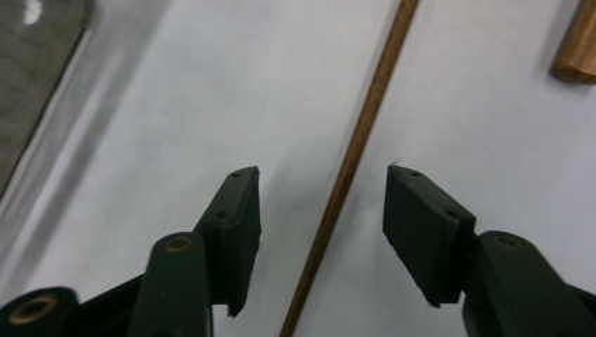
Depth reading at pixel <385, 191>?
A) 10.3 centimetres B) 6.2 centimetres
A)

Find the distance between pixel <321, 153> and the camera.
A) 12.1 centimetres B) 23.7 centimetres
A)

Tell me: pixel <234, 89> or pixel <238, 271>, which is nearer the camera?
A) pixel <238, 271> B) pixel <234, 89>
A)

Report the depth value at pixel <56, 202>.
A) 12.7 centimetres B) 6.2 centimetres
A)

